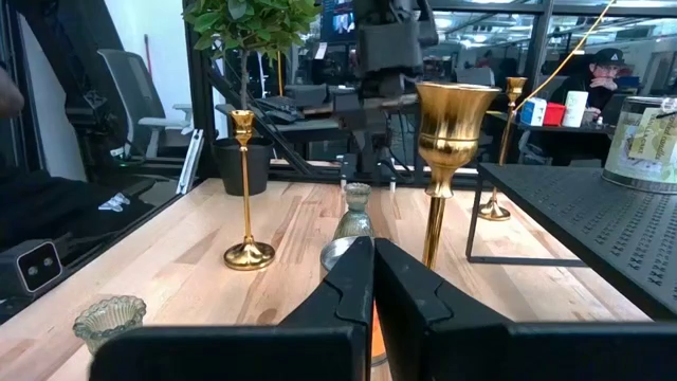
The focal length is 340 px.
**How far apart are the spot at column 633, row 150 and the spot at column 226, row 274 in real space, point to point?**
approx 483 millimeters

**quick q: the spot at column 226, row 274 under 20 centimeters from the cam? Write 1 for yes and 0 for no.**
0

